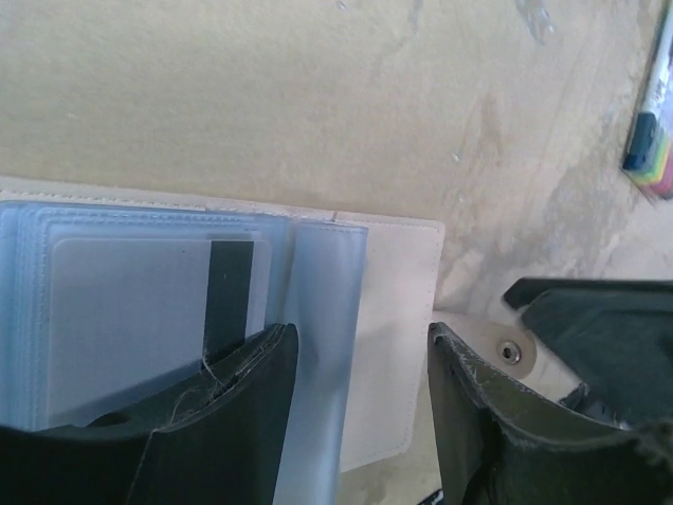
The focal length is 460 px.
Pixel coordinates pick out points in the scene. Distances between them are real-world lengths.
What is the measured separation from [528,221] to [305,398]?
157mm

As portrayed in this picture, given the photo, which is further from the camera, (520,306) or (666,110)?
(666,110)

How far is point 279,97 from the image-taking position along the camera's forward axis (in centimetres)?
14.0

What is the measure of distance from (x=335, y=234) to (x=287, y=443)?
79mm

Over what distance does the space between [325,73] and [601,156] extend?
226mm

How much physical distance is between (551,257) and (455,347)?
0.189 metres

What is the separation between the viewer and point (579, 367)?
11.7 cm

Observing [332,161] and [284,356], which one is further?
[332,161]

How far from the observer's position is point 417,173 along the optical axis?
183 mm

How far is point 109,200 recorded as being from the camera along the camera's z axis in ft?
0.389

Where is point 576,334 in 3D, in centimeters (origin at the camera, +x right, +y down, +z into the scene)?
(6.5, 2.2, 11.8)

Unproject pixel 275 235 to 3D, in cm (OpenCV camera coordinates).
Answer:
(-1.9, -0.5, 14.8)

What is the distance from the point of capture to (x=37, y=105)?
106 mm

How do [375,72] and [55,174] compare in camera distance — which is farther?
[375,72]

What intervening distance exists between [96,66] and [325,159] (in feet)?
0.225

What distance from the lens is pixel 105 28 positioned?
0.111m

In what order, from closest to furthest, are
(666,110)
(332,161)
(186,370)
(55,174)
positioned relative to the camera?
1. (55,174)
2. (186,370)
3. (332,161)
4. (666,110)

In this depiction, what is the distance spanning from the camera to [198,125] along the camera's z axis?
0.128m

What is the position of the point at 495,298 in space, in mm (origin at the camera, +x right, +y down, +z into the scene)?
(86, 25, 238)

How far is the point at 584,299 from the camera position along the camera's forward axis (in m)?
0.117

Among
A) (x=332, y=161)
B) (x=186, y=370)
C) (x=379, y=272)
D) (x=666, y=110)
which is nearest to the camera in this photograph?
(x=186, y=370)

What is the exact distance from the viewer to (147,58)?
0.117 meters

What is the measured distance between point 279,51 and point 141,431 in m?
0.112
